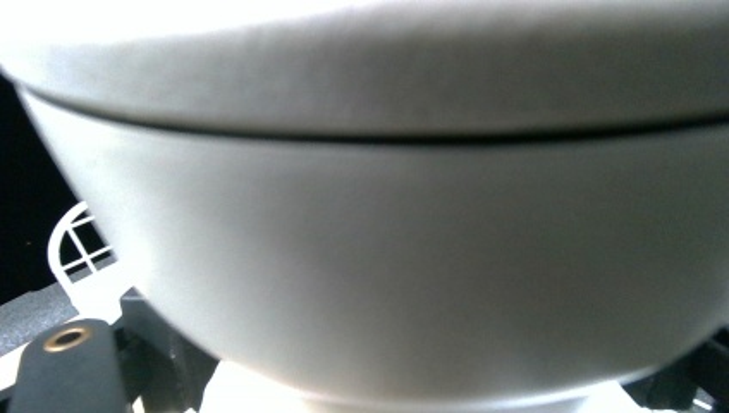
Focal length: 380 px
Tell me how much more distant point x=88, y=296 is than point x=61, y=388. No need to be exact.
I'd say 18 cm.

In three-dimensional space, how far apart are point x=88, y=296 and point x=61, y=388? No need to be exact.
Somewhere around 22 cm.

